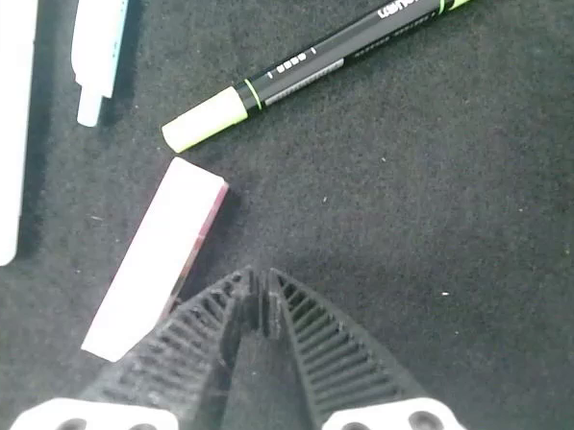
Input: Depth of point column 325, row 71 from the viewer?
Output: 13.7 centimeters
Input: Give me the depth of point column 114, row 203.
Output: 14.4 centimeters
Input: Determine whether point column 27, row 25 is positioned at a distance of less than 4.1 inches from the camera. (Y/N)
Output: N
